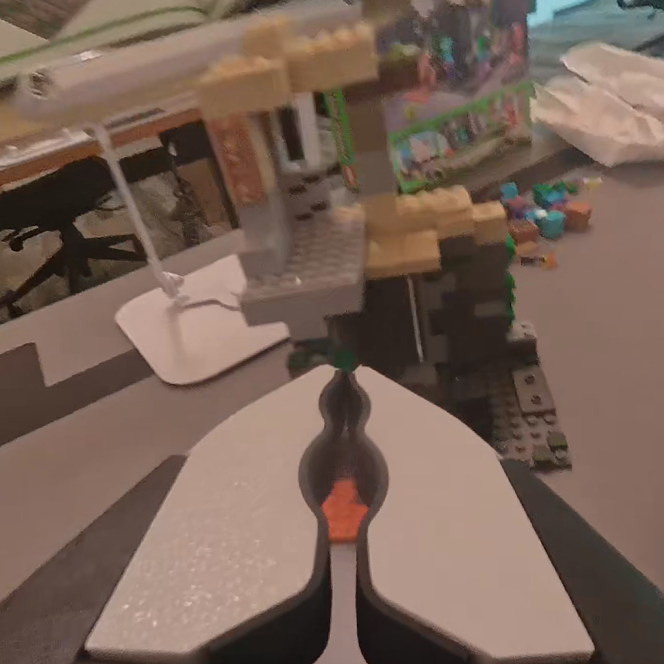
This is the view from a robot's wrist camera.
3D distance between the spot at pixel (654, 101) and the spot at pixel (602, 118) (millimetres):
61
point-to-point distance the spot at pixel (413, 544)–the spot at pixel (211, 624) (millimetres):
30
distance camera to the spot at pixel (211, 624) (millimetres):
62
